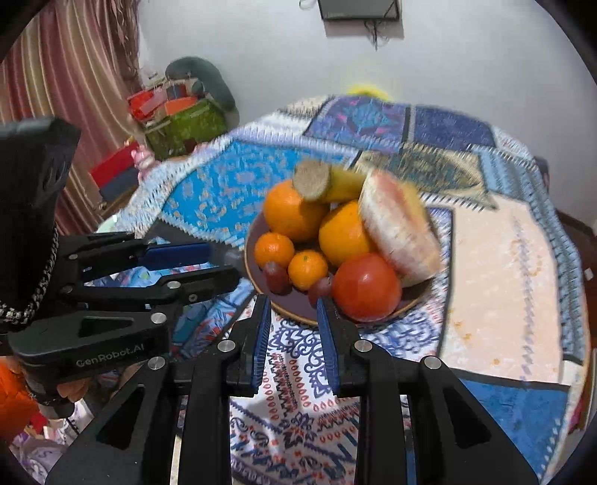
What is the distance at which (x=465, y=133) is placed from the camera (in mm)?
348

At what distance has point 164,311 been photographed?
0.090 metres

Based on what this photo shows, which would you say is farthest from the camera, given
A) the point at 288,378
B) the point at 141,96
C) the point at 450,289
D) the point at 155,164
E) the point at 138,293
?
the point at 141,96

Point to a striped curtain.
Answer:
(74,74)

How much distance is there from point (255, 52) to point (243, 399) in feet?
5.216

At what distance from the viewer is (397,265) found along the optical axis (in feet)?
0.461

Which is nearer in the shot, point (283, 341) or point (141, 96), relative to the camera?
point (283, 341)

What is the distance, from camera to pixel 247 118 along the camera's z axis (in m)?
1.435

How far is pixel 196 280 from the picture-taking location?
0.398ft

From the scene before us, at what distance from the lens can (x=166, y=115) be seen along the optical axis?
1.098 meters

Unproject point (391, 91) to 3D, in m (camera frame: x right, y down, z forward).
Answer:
(0.535, -0.835, 0.943)

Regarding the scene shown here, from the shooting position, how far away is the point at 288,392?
142 mm

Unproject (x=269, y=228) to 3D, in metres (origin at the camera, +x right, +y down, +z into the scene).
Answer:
(-0.022, -0.019, 0.233)

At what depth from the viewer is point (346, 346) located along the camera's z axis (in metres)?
0.081

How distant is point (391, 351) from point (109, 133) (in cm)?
185.9

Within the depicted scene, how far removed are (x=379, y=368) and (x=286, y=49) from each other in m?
1.484

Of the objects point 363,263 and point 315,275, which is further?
point 315,275

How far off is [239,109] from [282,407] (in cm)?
169.7
